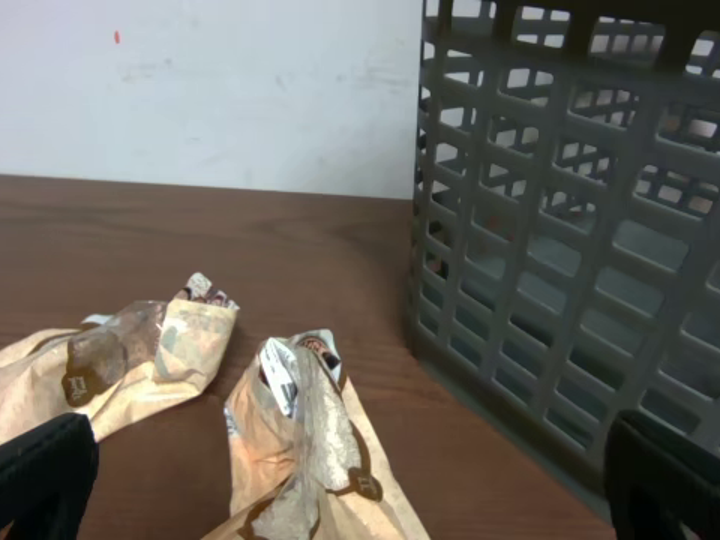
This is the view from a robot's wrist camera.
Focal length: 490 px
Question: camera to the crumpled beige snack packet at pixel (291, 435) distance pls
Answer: 248 millimeters

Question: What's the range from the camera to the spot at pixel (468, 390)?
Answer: 331 millimeters

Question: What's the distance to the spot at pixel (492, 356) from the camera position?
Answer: 294 millimeters

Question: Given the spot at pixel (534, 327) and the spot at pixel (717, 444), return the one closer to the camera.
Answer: the spot at pixel (717, 444)

